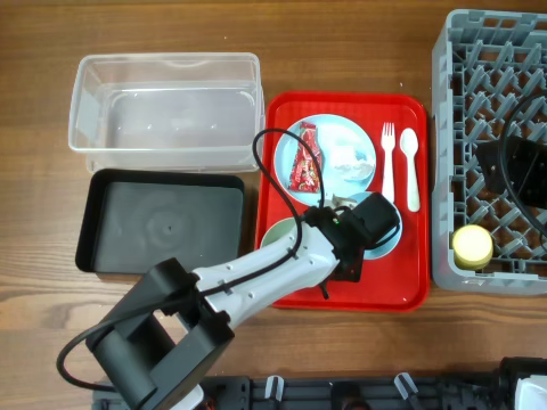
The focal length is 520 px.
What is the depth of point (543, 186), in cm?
56.4
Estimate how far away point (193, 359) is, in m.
0.424
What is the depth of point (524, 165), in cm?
67.9
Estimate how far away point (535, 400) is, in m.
0.634
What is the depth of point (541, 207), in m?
0.585
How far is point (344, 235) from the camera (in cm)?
60.4
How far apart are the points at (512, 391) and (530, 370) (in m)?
0.036
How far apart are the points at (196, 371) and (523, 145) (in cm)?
40.3
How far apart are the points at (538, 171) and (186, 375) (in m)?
0.408
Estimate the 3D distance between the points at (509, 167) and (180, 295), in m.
0.369
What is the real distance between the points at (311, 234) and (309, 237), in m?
0.007
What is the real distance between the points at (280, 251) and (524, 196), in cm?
27.1
